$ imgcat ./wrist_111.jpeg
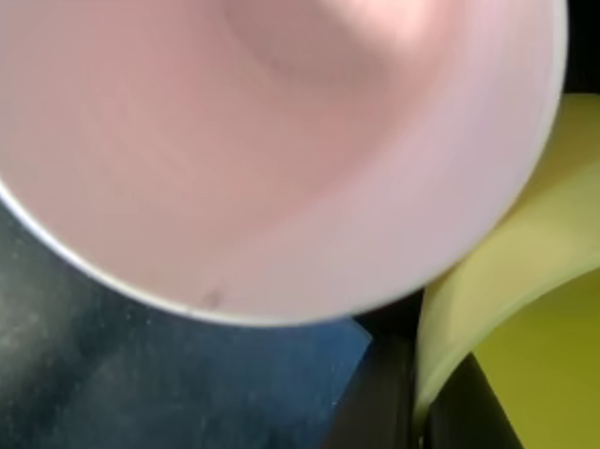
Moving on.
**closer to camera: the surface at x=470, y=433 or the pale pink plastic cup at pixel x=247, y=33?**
surface at x=470, y=433

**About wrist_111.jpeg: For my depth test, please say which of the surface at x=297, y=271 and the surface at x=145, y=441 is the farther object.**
surface at x=145, y=441

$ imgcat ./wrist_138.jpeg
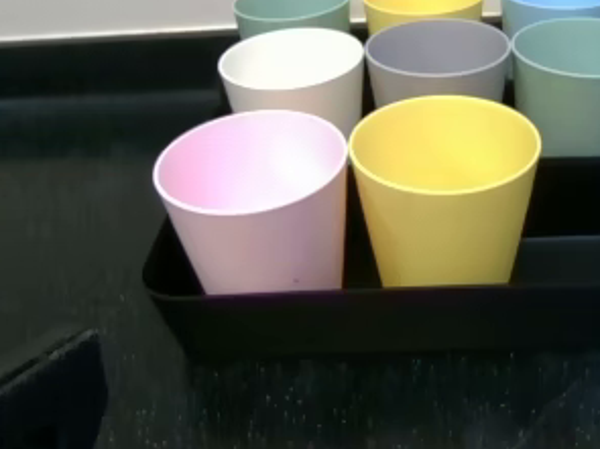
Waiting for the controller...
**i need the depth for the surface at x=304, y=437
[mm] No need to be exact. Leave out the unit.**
264

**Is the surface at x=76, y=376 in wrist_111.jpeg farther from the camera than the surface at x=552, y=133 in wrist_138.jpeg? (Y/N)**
N

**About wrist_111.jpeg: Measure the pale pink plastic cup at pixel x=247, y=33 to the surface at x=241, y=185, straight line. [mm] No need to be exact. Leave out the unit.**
35

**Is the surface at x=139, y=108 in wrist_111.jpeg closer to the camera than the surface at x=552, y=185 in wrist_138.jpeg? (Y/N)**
Y

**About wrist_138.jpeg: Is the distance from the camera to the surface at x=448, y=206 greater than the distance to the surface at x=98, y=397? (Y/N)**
Y

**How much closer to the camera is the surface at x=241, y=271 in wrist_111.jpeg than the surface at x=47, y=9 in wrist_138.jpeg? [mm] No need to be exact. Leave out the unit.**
408

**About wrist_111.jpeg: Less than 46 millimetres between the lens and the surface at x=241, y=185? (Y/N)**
N

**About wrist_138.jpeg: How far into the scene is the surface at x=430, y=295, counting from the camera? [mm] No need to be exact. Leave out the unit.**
259

